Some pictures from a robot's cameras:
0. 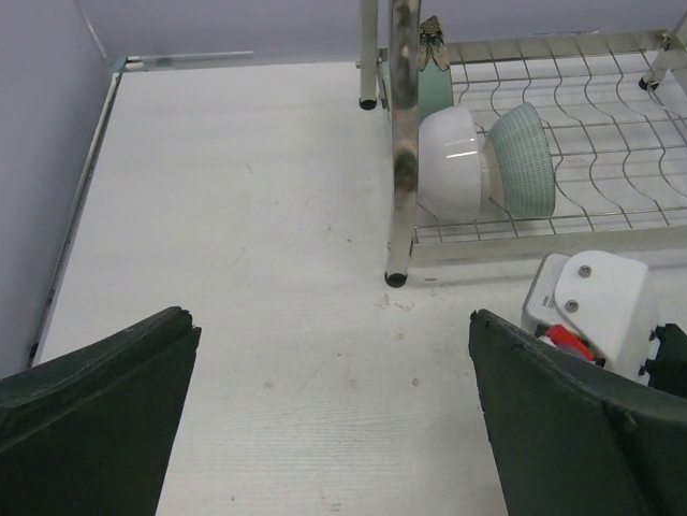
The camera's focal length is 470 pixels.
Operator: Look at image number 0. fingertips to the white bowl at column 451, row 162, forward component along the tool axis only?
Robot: 240 millimetres
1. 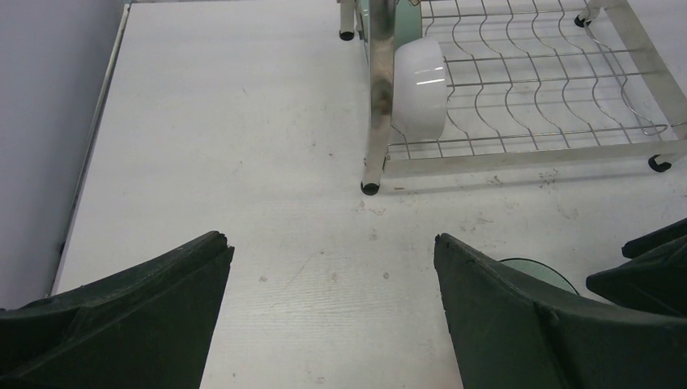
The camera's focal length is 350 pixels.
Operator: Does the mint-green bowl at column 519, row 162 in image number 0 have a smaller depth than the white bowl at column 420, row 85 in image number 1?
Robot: No
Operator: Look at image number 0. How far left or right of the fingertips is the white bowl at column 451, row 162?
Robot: Right by 94 millimetres
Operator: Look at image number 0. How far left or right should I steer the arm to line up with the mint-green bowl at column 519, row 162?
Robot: Right by 156 millimetres
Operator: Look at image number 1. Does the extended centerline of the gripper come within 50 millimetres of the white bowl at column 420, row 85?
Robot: No
